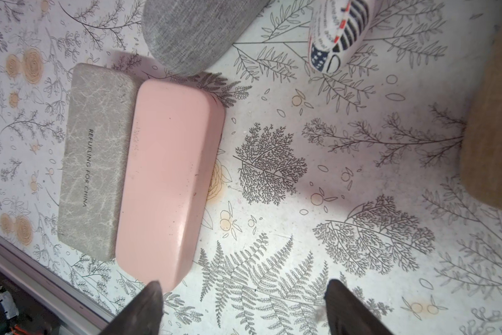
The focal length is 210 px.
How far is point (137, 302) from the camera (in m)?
0.079
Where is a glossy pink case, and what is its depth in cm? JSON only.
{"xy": [166, 185], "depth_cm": 17.1}
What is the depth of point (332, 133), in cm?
15.9
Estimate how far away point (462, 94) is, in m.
0.137
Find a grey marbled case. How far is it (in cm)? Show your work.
Pixel: (92, 159)
Endpoints: (80, 251), (108, 69)
Size in pixels = √((108 − 80)² + (251 − 69)²) = 184 px
Actual size ≈ 16.8 cm
Depth = focal length × actual size ÷ size in pixels = 210 × 16.8 ÷ 184 = 19.2 cm
